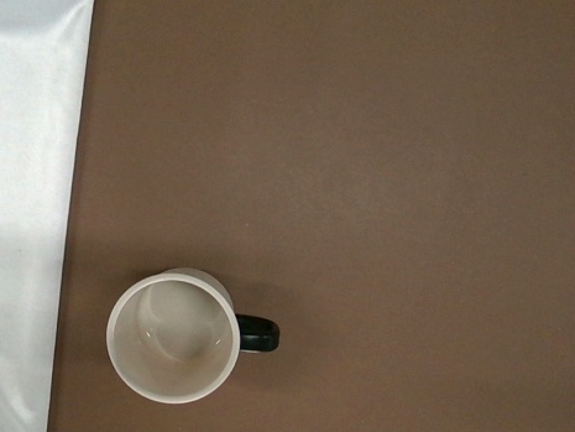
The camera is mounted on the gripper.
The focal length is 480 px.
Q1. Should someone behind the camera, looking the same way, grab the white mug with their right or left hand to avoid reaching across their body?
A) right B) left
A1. B

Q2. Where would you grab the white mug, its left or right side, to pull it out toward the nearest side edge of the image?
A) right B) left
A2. B

